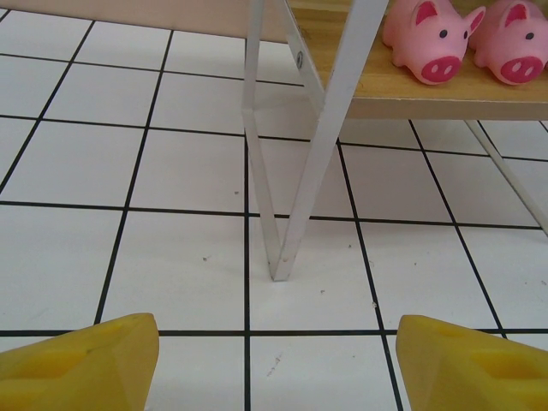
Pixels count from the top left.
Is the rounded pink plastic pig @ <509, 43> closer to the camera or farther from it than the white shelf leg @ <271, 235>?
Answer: Closer.
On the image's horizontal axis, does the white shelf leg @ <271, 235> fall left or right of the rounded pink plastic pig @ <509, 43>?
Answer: Left.
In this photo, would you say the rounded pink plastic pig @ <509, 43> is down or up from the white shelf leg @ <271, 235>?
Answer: Up.
